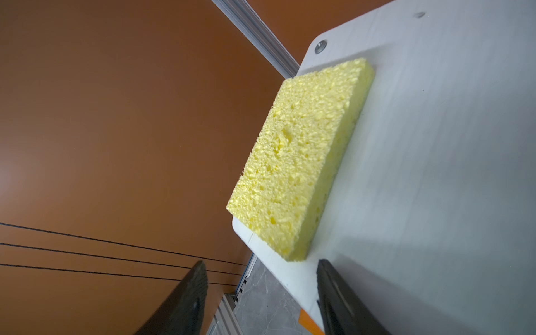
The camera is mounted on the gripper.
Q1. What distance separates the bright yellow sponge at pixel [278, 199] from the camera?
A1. Close to 4.8 inches.

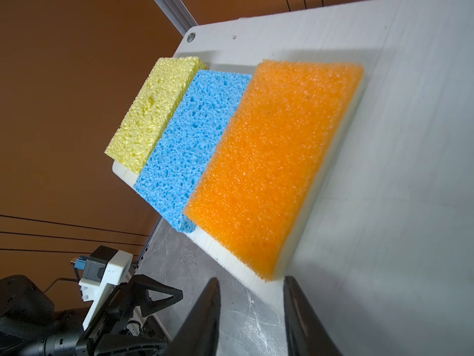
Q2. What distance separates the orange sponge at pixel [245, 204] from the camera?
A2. Close to 4.4 inches.

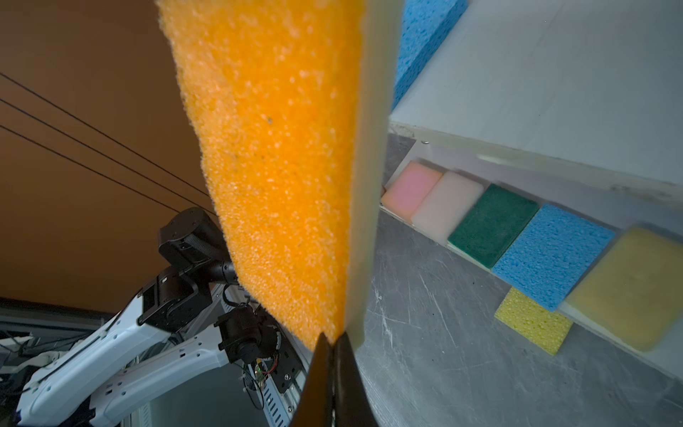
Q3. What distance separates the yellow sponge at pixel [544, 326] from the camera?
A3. Close to 13.3 inches.

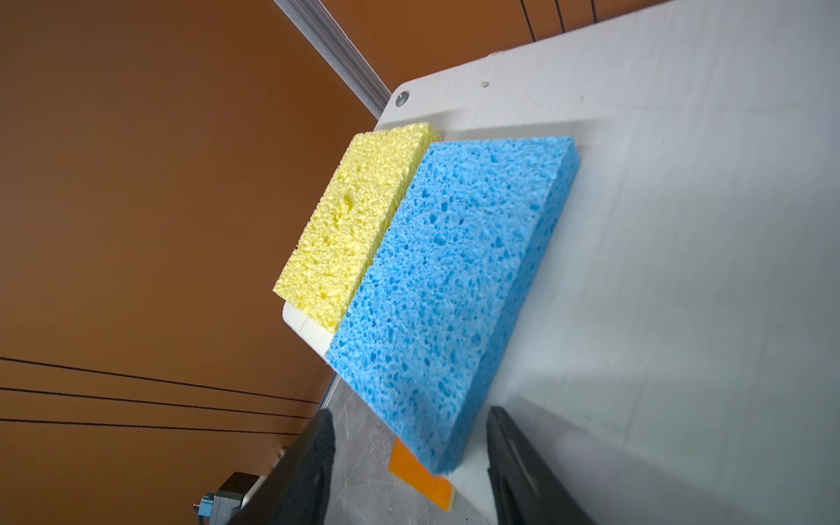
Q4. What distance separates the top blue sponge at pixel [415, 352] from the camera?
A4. Close to 4.5 inches.

